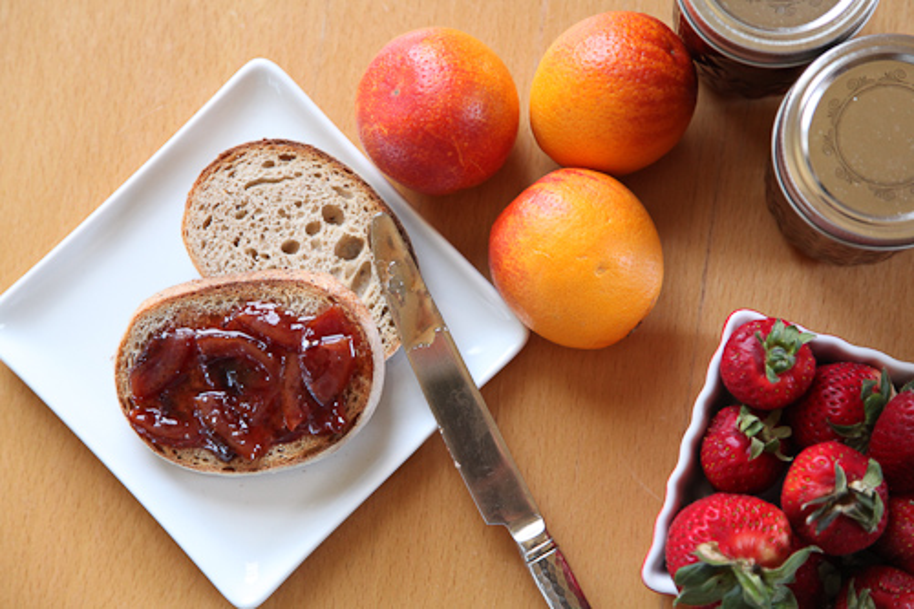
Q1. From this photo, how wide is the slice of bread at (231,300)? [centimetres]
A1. 12 cm

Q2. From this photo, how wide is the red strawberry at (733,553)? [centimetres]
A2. 5 cm

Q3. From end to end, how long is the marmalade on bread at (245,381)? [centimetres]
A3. 11 cm

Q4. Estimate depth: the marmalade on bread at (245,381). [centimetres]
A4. 53 cm

